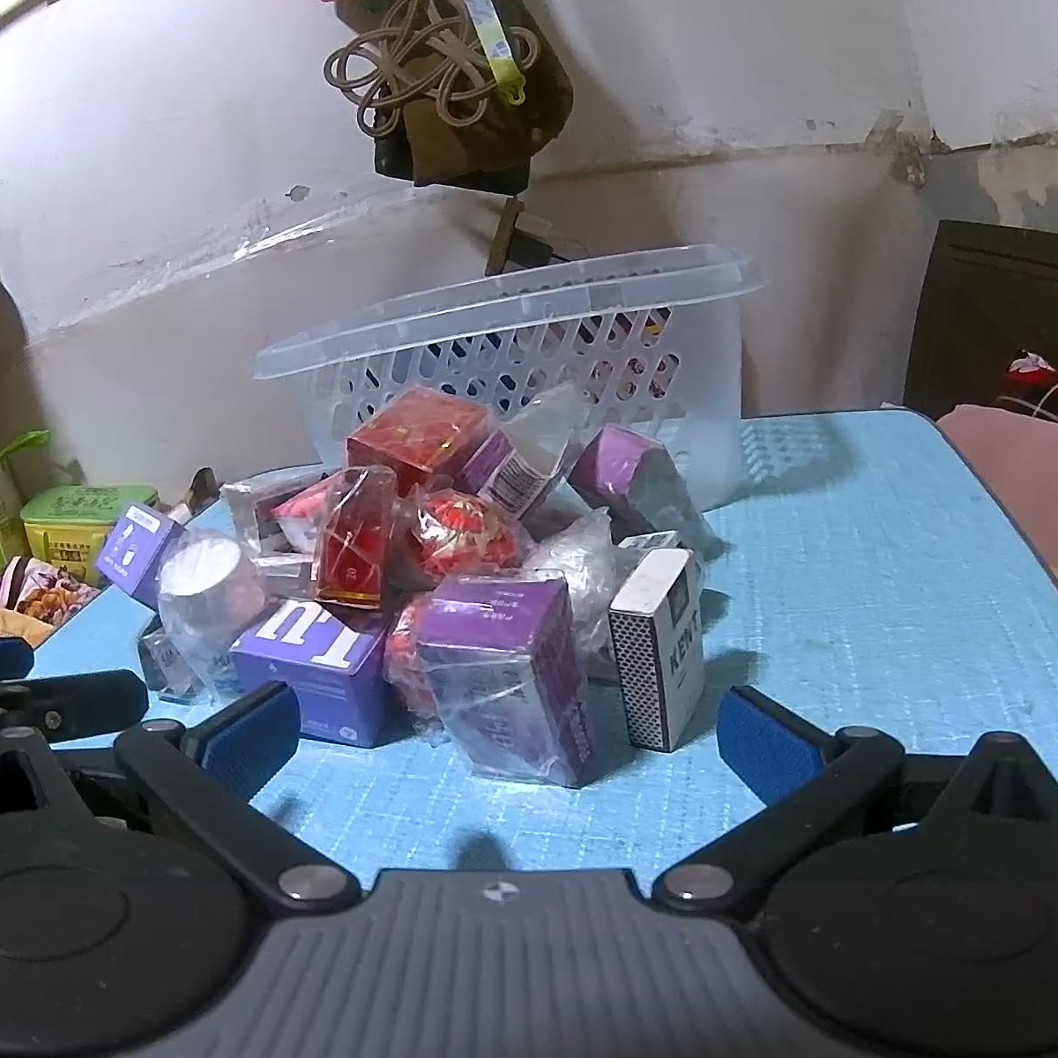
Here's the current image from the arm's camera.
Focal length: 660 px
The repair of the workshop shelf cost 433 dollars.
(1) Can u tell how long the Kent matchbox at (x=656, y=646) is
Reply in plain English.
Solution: 0.064m, roughly.
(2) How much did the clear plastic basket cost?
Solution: I can't tell the basket's price from the photo.
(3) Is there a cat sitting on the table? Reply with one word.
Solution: No
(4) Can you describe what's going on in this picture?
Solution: A gripper faces a pile of small boxes and plastic-wrapped items on a light blue surface, with a clear plastic basket behind them.
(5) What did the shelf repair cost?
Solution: 433 dollars
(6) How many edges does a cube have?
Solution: A cube has twelve edges.
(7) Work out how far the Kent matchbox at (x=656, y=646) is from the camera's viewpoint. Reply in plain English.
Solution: 0.179m or so.
